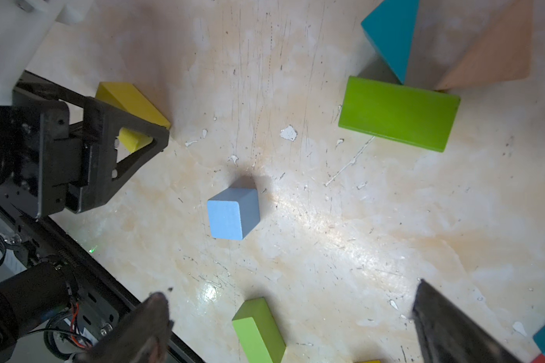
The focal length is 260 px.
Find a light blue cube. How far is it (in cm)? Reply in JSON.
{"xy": [235, 205], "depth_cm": 20.0}
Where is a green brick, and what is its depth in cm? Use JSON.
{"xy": [400, 113], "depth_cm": 15.0}
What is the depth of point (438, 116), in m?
0.143
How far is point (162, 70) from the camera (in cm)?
23.7
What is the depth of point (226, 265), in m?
0.253
